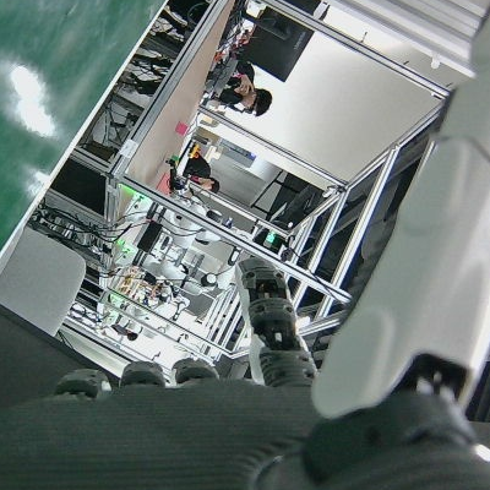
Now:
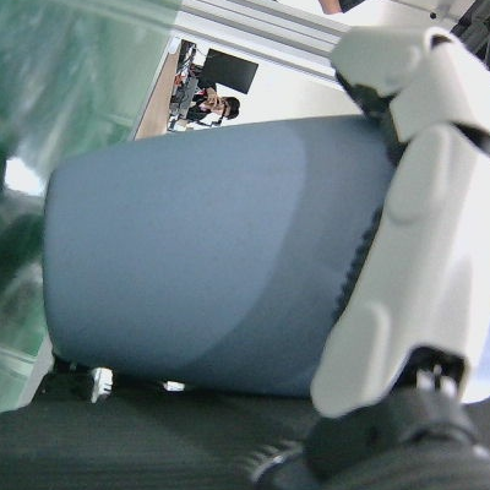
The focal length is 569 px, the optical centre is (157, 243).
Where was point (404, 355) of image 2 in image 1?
moved
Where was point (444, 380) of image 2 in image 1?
on the gripper
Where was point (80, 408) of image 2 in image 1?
on the gripper
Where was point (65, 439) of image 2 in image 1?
on the gripper
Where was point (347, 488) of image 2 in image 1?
on the gripper
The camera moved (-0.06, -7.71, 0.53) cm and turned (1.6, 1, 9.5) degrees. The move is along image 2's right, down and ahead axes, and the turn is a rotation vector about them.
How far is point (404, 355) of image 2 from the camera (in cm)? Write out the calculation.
In image 1: it moved, so can't triangulate
Depth ≈ 7.3 cm
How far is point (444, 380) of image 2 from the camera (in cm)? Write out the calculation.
In image 1: it moves with the camera, so can't triangulate
Depth ≈ 7.3 cm
